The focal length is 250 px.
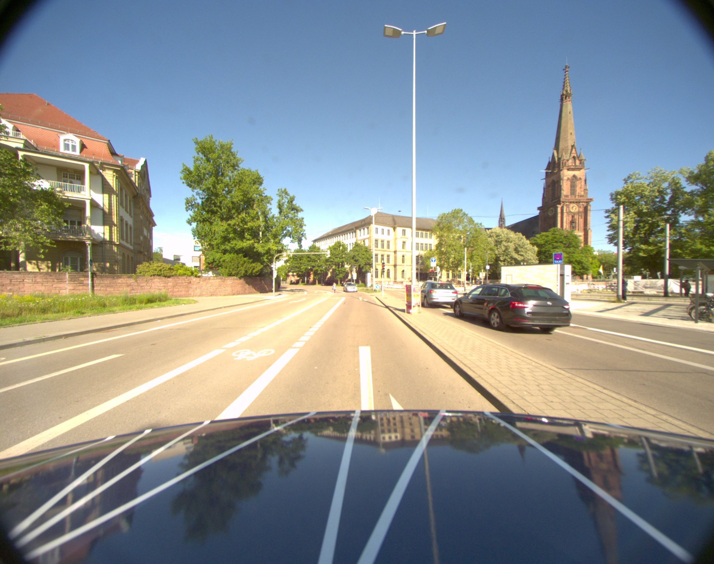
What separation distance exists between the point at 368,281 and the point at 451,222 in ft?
86.6

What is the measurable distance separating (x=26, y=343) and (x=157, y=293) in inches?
517

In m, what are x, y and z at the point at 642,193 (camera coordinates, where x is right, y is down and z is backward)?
(46.32, -14.85, -40.87)

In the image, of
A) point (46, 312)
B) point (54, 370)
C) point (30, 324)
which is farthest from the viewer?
point (46, 312)

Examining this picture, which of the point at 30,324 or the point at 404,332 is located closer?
the point at 404,332

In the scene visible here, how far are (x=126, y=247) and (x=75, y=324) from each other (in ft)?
100

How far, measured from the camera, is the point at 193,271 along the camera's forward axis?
26.1 m

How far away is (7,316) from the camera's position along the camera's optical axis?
397 inches

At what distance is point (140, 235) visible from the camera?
40.4 meters

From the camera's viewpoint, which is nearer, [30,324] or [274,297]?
[30,324]

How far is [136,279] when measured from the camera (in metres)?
22.1

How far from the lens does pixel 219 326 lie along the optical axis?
10384mm

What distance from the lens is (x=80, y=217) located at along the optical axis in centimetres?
2848

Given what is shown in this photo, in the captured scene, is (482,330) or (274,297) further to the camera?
(274,297)

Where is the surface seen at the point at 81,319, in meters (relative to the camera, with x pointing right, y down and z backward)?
(-12.26, 1.51, -11.10)

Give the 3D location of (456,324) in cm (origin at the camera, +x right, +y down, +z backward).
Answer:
(370, 151, -945)

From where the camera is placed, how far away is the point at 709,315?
969 cm

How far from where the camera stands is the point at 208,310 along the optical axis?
15497 mm

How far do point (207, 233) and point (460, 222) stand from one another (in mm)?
55774

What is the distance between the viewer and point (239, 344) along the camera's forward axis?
23.5 ft

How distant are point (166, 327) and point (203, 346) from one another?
4.79 m

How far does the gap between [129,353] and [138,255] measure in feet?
146

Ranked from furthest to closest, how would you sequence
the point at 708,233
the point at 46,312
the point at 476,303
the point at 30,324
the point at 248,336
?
the point at 708,233 > the point at 46,312 > the point at 30,324 > the point at 476,303 > the point at 248,336
